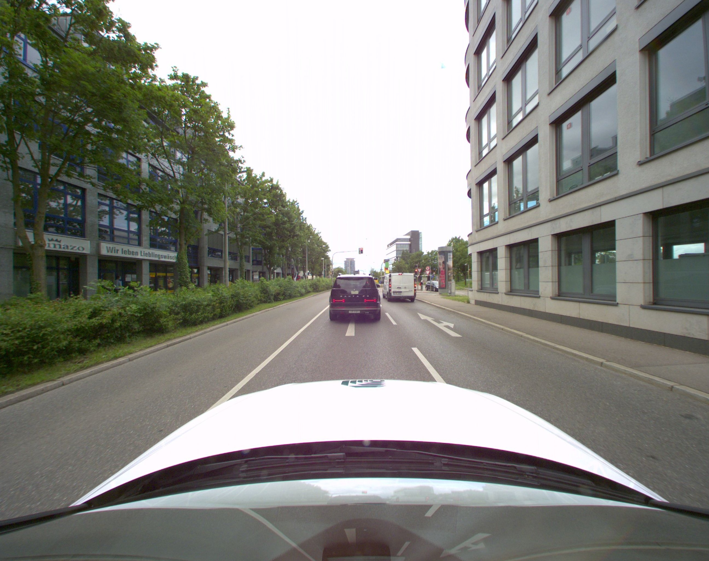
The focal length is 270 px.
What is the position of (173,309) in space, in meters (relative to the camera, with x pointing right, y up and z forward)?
(-5.52, -0.89, 7.87)

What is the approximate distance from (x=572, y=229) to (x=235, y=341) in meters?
10.0

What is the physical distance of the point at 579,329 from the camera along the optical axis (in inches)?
277

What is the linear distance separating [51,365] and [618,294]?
11.8 meters

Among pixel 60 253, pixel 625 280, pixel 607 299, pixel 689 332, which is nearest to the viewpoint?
pixel 689 332

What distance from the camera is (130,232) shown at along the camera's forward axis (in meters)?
18.0

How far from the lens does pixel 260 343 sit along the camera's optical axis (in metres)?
6.60

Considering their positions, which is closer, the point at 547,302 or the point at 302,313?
the point at 547,302

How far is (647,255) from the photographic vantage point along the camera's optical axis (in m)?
5.83

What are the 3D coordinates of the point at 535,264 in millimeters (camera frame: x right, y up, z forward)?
(6428, 530, 9677)

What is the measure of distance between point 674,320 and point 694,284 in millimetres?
754

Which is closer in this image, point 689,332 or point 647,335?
point 689,332

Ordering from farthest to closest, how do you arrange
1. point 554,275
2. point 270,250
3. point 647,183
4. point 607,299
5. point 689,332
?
point 270,250, point 554,275, point 607,299, point 647,183, point 689,332

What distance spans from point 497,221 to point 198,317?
40.7 ft

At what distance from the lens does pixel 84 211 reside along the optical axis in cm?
1497

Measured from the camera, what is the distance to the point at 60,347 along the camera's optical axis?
181 inches

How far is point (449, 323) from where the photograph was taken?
884cm

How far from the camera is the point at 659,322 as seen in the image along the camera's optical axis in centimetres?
548

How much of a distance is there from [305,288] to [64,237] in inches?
628

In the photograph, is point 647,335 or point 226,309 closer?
point 647,335

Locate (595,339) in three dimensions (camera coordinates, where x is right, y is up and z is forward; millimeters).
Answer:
(5330, -1345, 5985)

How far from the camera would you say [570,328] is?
281 inches

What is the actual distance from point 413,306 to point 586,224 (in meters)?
8.51
